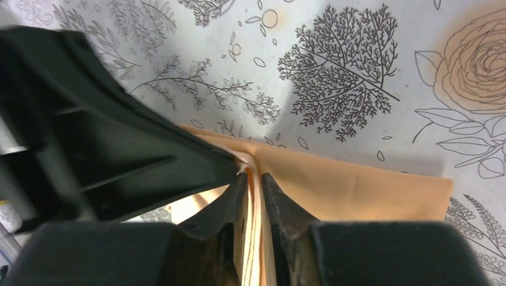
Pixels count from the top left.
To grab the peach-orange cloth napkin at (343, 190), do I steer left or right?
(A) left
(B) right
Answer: B
